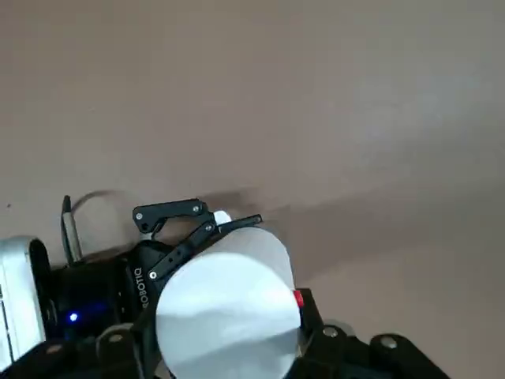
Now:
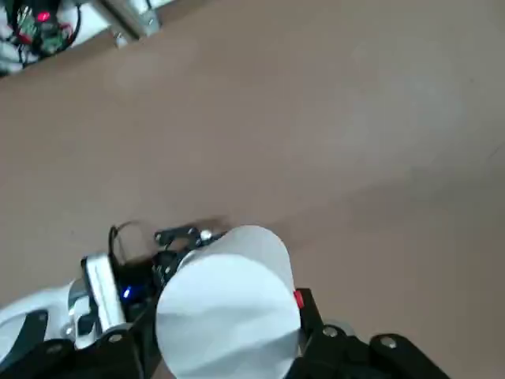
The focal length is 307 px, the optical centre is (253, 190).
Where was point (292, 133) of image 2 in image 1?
[367, 63]
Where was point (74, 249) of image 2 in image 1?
[4, 231]
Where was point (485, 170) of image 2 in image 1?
out of view
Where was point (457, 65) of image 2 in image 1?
out of view
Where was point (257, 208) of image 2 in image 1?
[305, 180]
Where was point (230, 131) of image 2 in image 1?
[267, 53]
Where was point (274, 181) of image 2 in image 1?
[335, 137]
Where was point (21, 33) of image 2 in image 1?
out of view
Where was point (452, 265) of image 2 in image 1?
out of view
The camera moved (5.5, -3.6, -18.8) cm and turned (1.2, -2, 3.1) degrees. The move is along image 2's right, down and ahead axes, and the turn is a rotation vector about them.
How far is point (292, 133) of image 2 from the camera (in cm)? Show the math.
In image 1: (367, 63)
Lens distortion: small
Corrected for the turn = (367, 63) rotated by (-1.2, 2, -3.1) degrees = (371, 63)
Shift in x = 371 − 292 = 79 px
Pixels from centre = 371 − 253 = 118 px
Depth = (focal length × move right − pixels from centre × move ahead) ÷ shift = (307 × 5.5 − 118 × (-18.8)) ÷ 79 = (1688.5 − (-2218.4)) ÷ 79 = 3906.9 ÷ 79 = 49.5 cm
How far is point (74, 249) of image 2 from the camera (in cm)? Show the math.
In image 1: (4, 231)
Lens distortion: small
Corrected for the turn = (4, 231) rotated by (-1.2, 2, -3.1) degrees = (23, 249)
Shift in x = 23 − 74 = -51 px
Pixels from centre = 23 − 253 = -230 px
Depth = (focal length × move right − pixels from centre × move ahead) ÷ shift = (307 × 5.5 − (-230) × (-18.8)) ÷ (-51) = (1688.5 − 4324) ÷ (-51) = -2635.5 ÷ (-51) = 51.7 cm
